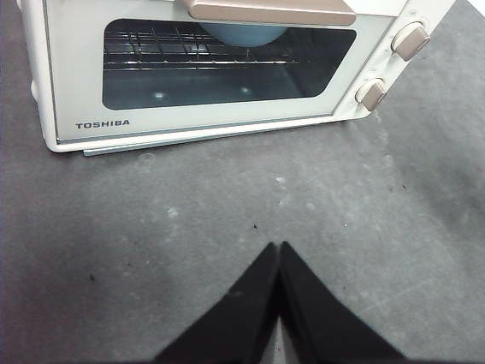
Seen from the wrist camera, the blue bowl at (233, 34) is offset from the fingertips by thirty-seven millimetres left.
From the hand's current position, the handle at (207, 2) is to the left.
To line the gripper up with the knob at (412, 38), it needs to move one hundred thirty-two millimetres right.
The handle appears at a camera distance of two hundred forty millimetres.
